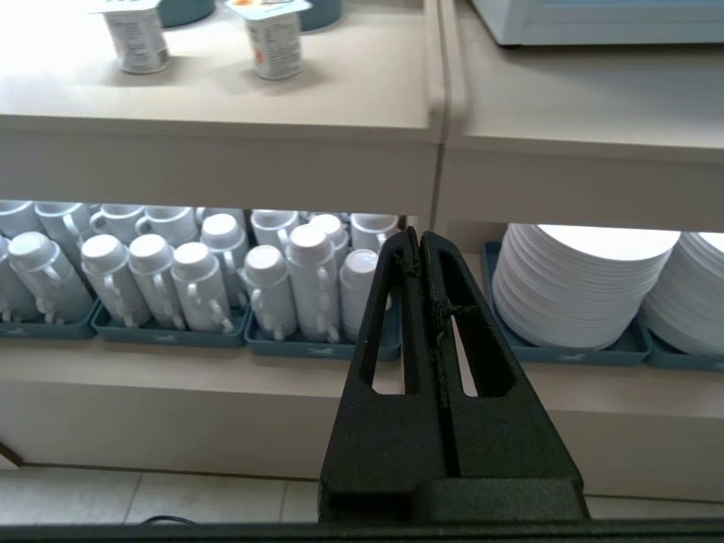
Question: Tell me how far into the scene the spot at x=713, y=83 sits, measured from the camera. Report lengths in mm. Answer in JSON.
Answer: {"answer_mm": 488}

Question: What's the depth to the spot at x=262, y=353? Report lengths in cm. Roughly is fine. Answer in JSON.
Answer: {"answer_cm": 86}

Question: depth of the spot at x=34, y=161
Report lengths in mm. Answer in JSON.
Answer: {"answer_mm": 482}

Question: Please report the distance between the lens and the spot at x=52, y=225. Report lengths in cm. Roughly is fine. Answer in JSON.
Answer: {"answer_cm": 84}

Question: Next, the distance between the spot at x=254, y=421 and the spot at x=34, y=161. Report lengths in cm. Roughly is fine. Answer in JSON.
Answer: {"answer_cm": 57}

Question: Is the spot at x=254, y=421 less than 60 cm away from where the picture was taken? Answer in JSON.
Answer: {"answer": false}

